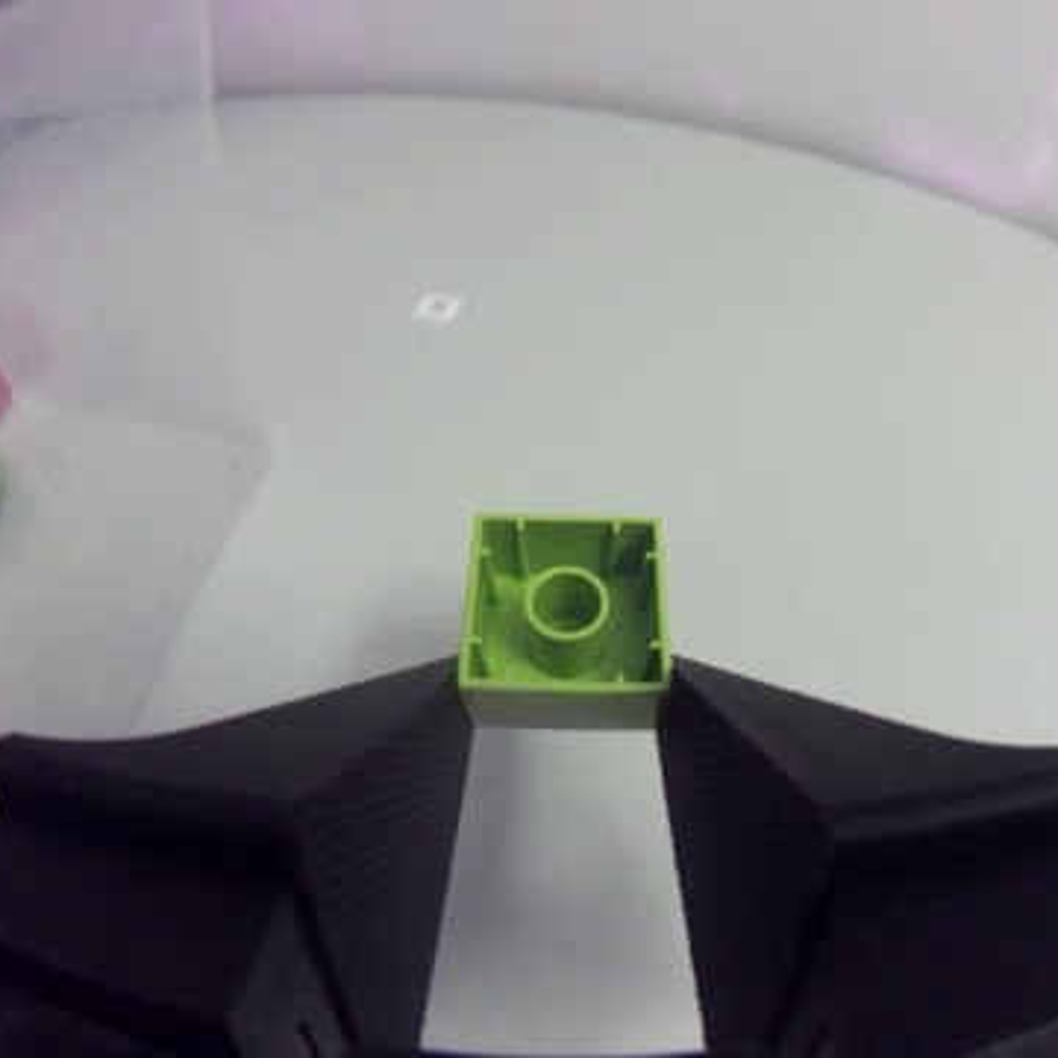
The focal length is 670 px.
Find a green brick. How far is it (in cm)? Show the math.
Pixel: (562, 665)
Edge pixels: (564, 518), (564, 727)
Apparent span = 727 - 518 = 209 px
True span: about 3.4 cm
Distance from the camera = focal length * true span / apparent span = 670 * 3.4 / 209 = 10.9 cm
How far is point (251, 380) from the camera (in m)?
0.238
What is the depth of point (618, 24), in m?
0.383
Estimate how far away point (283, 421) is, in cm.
22.4
